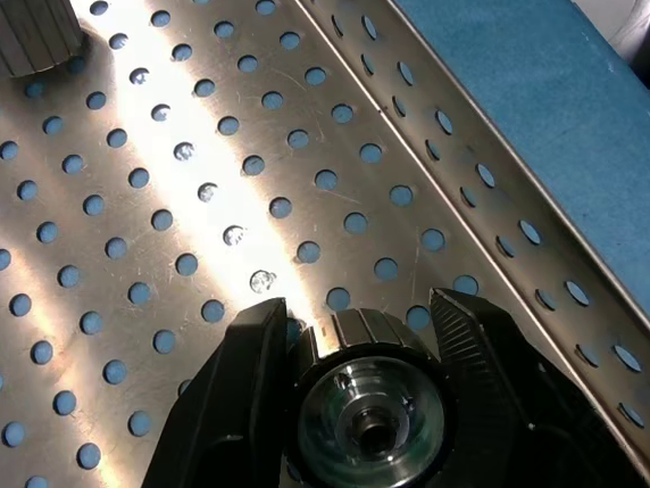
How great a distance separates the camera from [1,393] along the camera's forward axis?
111 mm

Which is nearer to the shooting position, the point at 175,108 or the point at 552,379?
the point at 552,379

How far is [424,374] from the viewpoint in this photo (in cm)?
8.1

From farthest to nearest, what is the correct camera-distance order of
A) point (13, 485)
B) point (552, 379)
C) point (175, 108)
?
point (175, 108), point (13, 485), point (552, 379)

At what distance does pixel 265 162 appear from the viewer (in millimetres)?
127

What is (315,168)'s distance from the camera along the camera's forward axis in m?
0.126

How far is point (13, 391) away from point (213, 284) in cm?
5.8

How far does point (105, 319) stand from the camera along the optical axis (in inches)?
4.56

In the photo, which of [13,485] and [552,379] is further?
[13,485]

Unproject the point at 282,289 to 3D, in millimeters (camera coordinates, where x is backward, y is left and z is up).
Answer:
(-117, 11, -12)

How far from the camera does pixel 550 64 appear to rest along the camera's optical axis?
0.428ft

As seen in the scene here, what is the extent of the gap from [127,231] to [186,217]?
1.7 cm

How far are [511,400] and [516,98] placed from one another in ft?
0.317

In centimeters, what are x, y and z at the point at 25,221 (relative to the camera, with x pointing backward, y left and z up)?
(-12.4, 8.5, 0.6)

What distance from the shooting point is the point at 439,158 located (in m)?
0.118

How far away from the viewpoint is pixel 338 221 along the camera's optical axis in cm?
12.2

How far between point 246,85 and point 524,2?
0.088 meters

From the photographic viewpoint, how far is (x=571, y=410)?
6.1cm

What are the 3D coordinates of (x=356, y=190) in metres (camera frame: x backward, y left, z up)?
(-0.124, -0.009, 0.015)

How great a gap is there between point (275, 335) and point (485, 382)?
3.9cm

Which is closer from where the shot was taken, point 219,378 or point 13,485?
point 219,378

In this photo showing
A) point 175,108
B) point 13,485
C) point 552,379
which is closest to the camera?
point 552,379

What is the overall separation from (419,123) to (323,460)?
0.274 ft
